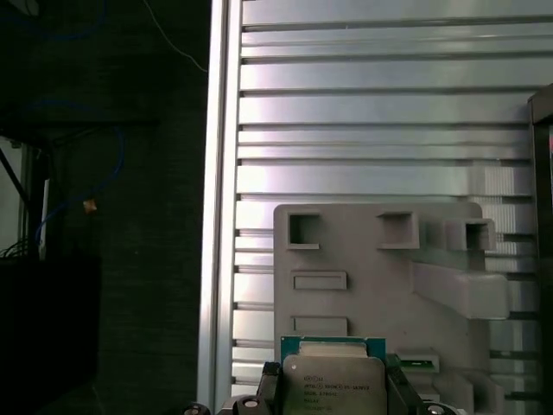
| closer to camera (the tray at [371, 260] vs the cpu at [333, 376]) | the cpu |
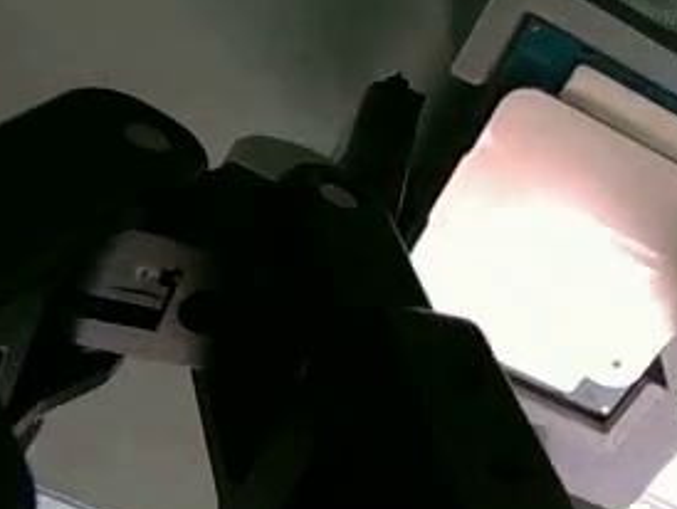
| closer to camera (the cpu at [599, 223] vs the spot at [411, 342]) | the spot at [411, 342] |
